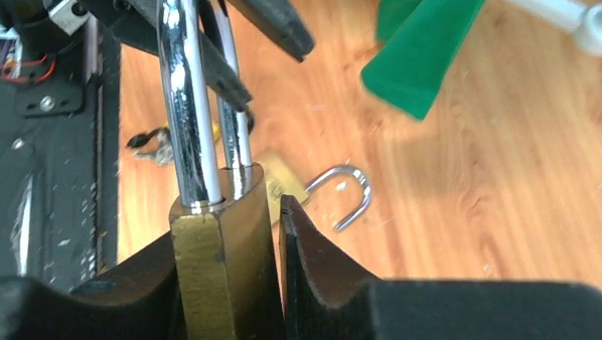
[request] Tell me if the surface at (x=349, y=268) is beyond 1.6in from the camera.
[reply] yes
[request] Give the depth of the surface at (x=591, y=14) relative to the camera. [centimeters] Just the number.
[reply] 52.5
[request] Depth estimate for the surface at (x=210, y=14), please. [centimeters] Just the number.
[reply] 10.2
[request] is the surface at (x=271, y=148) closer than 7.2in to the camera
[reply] no
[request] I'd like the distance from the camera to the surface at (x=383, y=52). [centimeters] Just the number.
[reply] 32.5
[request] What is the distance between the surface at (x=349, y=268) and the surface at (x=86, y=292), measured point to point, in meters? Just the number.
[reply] 0.048
